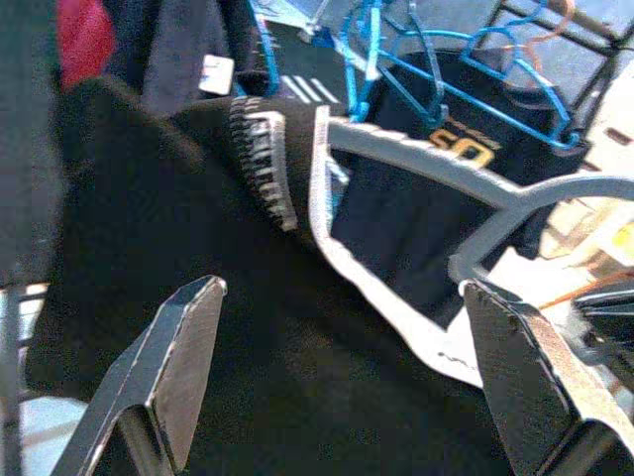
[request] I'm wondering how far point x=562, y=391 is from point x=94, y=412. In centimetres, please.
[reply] 8 centimetres
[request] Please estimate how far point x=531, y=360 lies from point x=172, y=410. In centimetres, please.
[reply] 7 centimetres
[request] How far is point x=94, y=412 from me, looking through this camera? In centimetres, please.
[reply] 7 centimetres
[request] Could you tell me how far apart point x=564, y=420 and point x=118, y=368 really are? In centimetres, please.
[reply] 8 centimetres
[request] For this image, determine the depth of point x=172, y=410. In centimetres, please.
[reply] 7 centimetres
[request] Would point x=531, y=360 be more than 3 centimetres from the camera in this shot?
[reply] yes
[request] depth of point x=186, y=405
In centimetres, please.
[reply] 8 centimetres
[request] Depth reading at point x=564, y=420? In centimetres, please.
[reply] 7 centimetres
